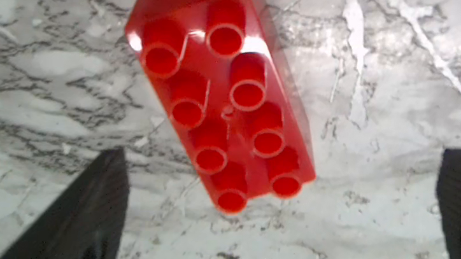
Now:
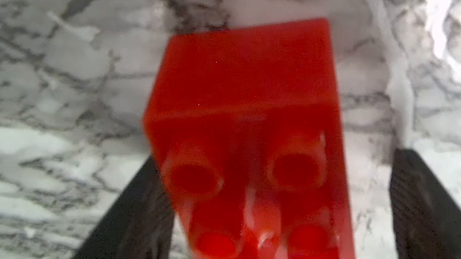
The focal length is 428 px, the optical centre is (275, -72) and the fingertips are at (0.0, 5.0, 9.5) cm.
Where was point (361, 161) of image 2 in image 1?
[327, 74]
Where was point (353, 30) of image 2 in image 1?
out of view
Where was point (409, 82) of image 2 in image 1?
[360, 6]
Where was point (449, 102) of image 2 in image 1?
[388, 22]
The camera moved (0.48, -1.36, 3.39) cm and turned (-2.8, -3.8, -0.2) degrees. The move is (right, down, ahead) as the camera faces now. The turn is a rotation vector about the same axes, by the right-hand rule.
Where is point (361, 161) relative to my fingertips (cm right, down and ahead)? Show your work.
Match in image 1: (327, 74)
Lens distortion: small
With the camera's turn undone = (327, 74) rotated by (2.8, 3.8, 0.2) degrees = (355, 53)
Disparity in y = 53 − 161 = -108 px
Pixels from centre = 53 − (-72) = 125 px
Depth = (focal length × move down − pixels from centre × move ahead) / disparity = (428 × (-1.36) − 125 × 3.39) / (-108) = (-582.08 − 423.75) / (-108) = -1005.83 / (-108) = 9.3 cm
Right of the camera ≈ 1.9 cm
Down from the camera ≈ 4.8 cm
Offset = (right, down, depth) − fingertips = (1.9, 4.8, 9.3) − (0.0, 5.0, 9.5) = (1.9, -0.2, -0.2) cm
If I closed now, would that point be between the fingertips? yes
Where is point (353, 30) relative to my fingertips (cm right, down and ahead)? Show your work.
Match in image 1: out of view, so can't triangulate
Depth ≈ 7.9 cm
Right of the camera = (x − centre x) × depth / focal length = (353 − 275) × 7.9 / 428 = 1.4 cm
Down from the camera = (y − centre y) × depth / focal length = (30 − (-72)) × 7.9 / 428 = 1.9 cm
Offset = (right, down, depth) − fingertips = (1.4, 1.9, 7.9) − (0.0, 5.0, 9.5) = (1.4, -3.1, -1.6) cm
If I closed now, would that point be between the fingertips? no
